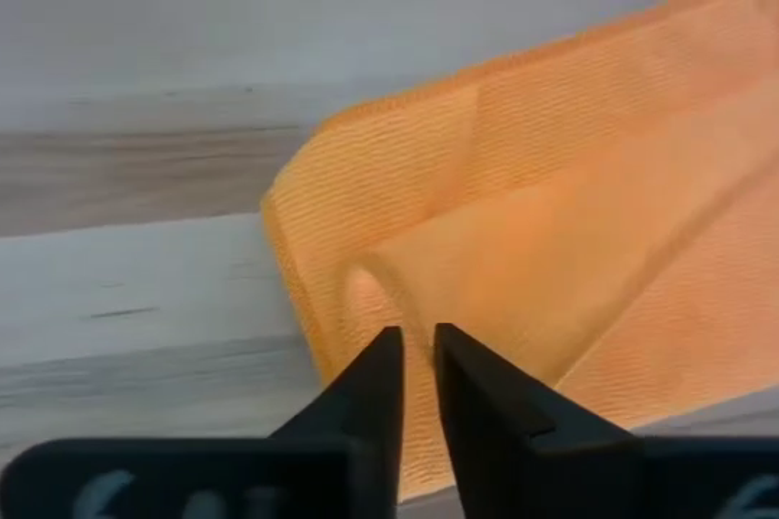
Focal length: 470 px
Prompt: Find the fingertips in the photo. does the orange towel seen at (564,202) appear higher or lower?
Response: higher

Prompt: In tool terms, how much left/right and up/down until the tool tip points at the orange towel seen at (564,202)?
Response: right 54 millimetres / up 22 millimetres

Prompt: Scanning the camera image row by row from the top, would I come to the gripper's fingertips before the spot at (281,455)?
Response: yes

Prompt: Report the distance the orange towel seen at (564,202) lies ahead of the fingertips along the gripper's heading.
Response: around 57 millimetres

